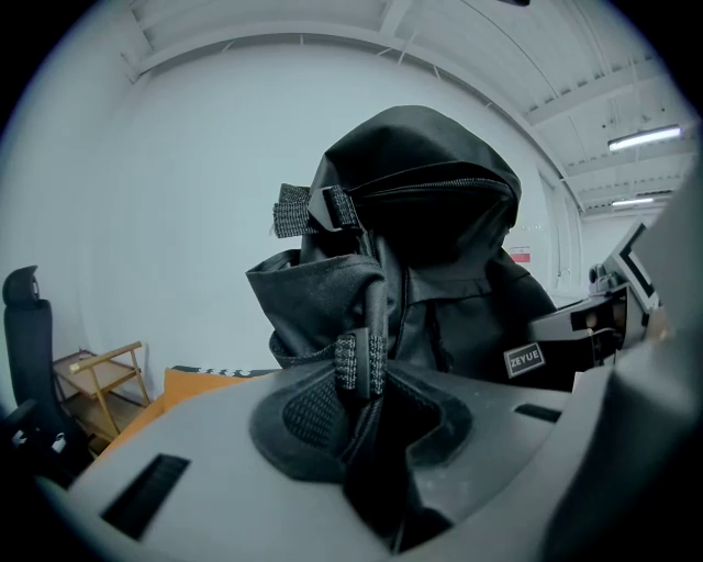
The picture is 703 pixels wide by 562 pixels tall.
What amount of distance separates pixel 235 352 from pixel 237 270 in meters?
0.326

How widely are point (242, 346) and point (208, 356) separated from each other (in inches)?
6.69

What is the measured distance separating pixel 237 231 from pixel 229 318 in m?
0.332

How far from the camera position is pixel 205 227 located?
49.2 cm

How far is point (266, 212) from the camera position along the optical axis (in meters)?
0.552

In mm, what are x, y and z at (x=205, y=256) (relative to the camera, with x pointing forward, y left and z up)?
(500, 553, 89)

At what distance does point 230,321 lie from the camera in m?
0.536

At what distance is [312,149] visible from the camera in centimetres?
57.5

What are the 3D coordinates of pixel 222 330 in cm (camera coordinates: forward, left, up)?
(52.8, 50.4, -19.7)

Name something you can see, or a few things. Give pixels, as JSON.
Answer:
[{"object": "backpack", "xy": [423, 253]}]

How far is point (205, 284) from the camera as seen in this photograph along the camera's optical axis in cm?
50.5

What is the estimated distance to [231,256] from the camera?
1.732 feet

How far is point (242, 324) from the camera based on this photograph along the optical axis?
0.550 m

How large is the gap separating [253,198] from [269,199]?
6.5 cm

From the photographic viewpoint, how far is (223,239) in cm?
51.5
